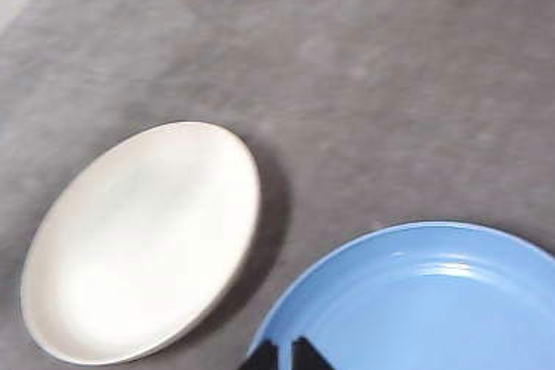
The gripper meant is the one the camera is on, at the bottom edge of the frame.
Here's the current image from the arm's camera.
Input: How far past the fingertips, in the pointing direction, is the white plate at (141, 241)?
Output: Around 35.6cm forward.
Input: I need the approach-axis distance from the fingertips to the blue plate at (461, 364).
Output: The blue plate at (461, 364): 19.3cm.
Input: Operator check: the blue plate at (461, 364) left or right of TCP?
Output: Hmm, right.
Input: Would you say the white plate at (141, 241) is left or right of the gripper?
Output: The white plate at (141, 241)? left.
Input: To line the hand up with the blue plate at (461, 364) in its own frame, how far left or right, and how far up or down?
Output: Move 9.5cm right and 13.6cm down.
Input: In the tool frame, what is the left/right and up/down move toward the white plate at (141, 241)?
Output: The gripper should go 10.7cm left and 13.9cm down.
